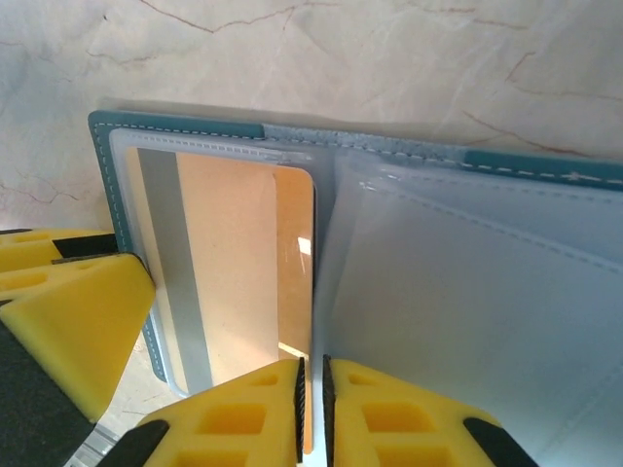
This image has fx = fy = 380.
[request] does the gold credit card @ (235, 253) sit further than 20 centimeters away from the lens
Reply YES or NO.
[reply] NO
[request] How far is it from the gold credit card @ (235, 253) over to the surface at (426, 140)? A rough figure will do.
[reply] 5 centimeters
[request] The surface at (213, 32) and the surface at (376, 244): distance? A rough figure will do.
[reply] 6 centimeters
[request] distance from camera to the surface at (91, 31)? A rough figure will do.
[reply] 10 centimeters
